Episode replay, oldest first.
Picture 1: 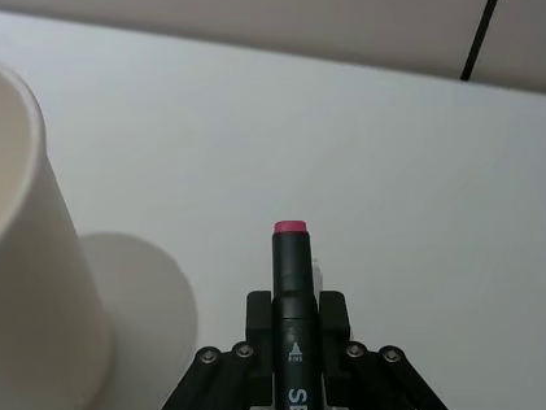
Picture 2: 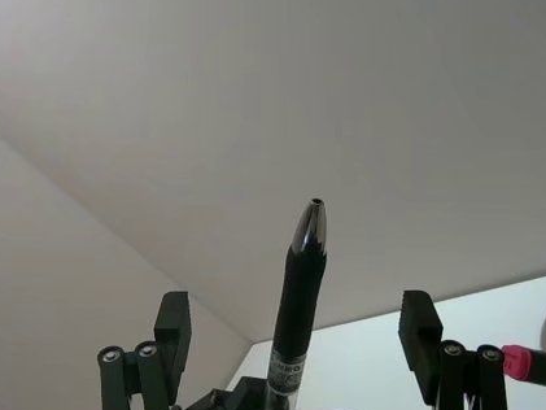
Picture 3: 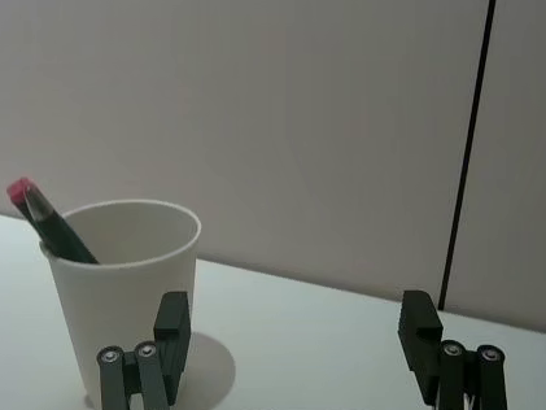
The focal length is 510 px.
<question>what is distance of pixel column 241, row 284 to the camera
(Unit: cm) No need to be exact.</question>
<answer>46 centimetres.</answer>
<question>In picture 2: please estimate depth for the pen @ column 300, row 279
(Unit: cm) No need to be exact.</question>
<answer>15 centimetres.</answer>
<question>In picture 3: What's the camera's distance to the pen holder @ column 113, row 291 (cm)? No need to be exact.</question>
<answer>26 centimetres.</answer>
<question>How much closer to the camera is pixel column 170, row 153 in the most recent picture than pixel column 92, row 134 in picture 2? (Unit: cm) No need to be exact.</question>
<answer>24 centimetres.</answer>
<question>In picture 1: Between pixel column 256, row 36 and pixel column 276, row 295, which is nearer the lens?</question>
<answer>Pixel column 276, row 295.</answer>
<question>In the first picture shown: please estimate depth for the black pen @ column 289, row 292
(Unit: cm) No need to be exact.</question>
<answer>16 centimetres.</answer>
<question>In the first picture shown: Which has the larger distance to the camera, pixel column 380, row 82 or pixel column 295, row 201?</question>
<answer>Pixel column 380, row 82.</answer>
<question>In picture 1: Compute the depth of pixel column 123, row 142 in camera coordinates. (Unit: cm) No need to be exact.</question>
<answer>28 centimetres.</answer>
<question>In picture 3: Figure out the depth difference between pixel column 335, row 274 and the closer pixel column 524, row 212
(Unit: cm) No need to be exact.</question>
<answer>8 centimetres.</answer>
